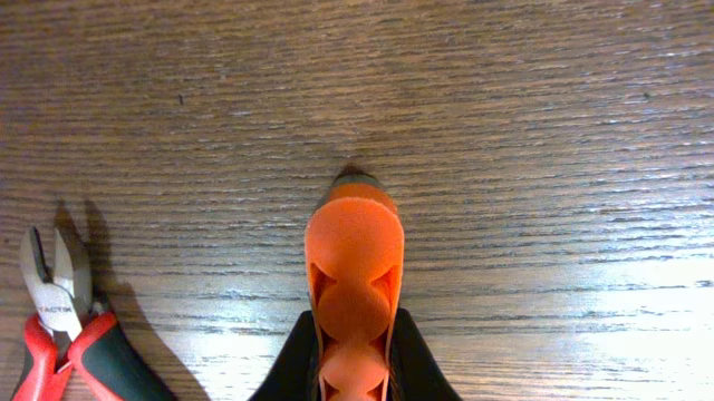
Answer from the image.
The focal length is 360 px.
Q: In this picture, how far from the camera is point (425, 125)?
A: 0.083 meters.
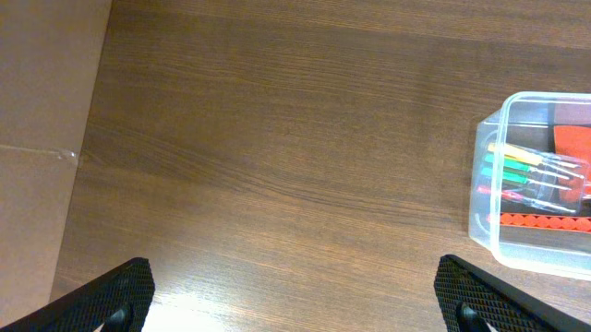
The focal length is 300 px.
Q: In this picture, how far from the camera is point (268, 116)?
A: 0.467 meters.
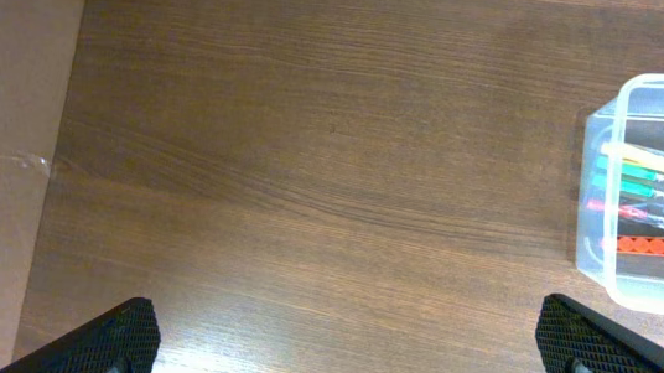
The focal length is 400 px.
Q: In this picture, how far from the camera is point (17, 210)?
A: 0.504 meters.
